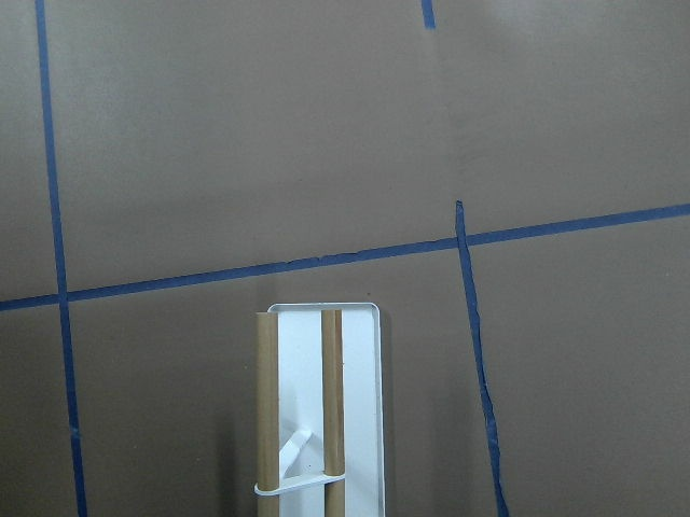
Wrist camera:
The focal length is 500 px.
1. Is it the case that the point at column 159, row 111 lies farther from the camera than the point at column 663, row 401?
yep
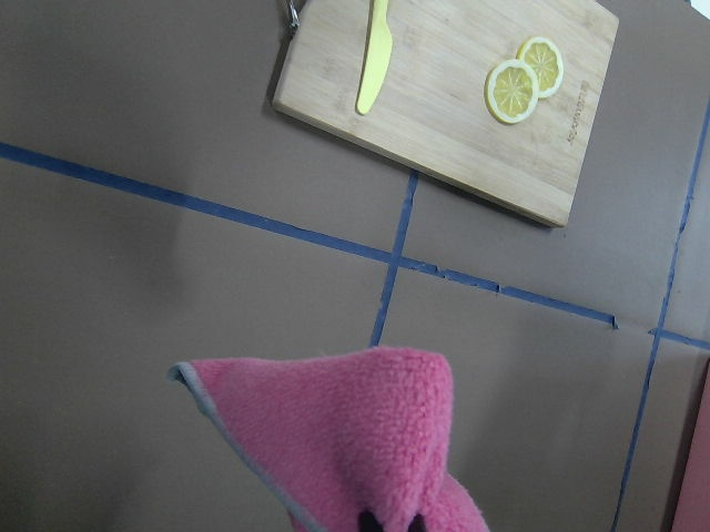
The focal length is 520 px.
2. Is it the case that the point at column 472, row 326 lies farther from the camera than the point at column 611, row 451?
nope
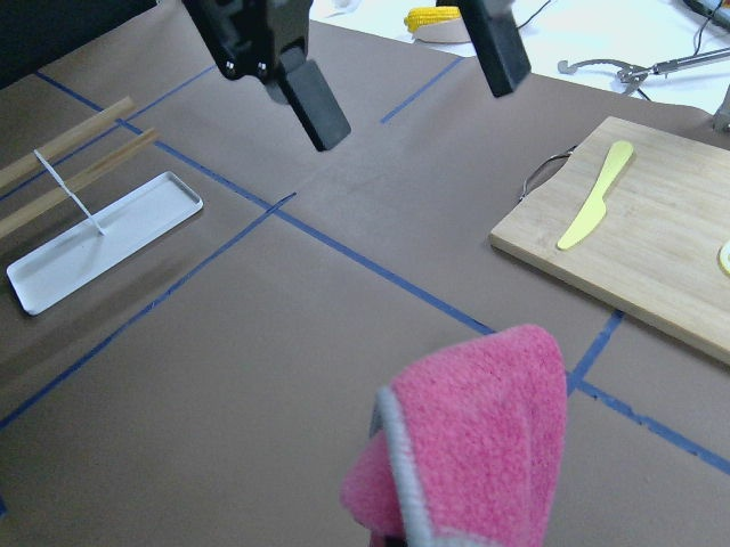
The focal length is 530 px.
3. Is it the case that the point at column 514, row 448 lies farther from the camera than the point at column 281, row 299?
nope
